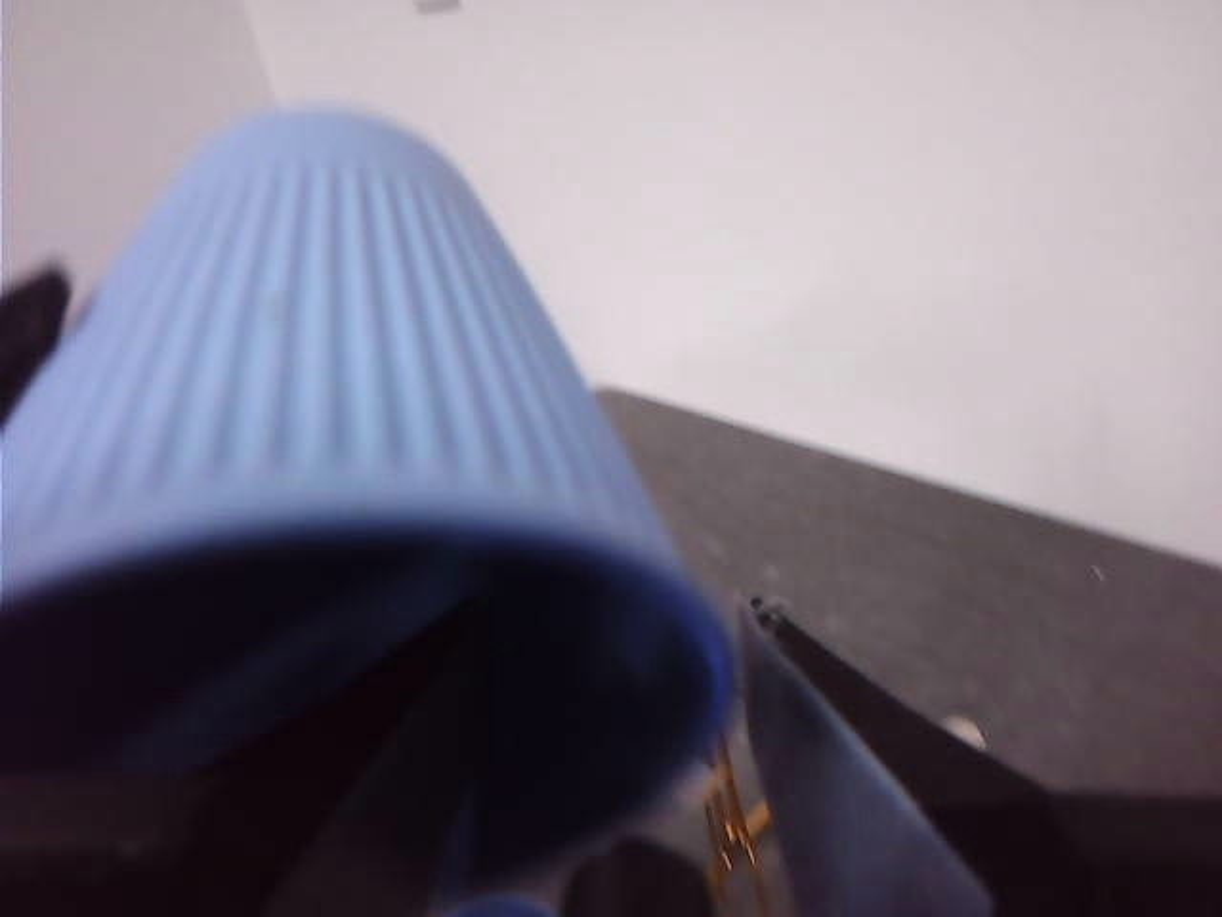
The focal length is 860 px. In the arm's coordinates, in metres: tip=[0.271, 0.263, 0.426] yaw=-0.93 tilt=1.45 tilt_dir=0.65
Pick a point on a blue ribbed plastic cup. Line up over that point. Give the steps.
Blue ribbed plastic cup: pixel (316, 428)
Spot straight below the gripper: (625, 622)
Error right in the image ≈ -0.027 m
Error up in the image ≈ -0.029 m (measured in the arm's xy plane; from this camera angle, the point appears above the landing spot)
Image right, in the arm's axes = (cos(yaw), sin(yaw)) = (cos(-0.93), sin(-0.93)) = (0.598, -0.802)
Image up, in the arm's axes = (-sin(yaw), cos(yaw)) = (0.802, 0.598)
Move = error right · image right + error up · image up = -0.027 · (0.598, -0.802) + (-0.029) · (0.802, 0.598) = (-0.039, 0.004) m
Target = tip + move = (0.271, 0.263) + (-0.039, 0.004) = (0.232, 0.267) m
Distance to move = √((-0.039)² + 0.004²) = 0.039 m
Lined up before the move (within 0.02 m)? 0.039 ≥ 0.02, so no
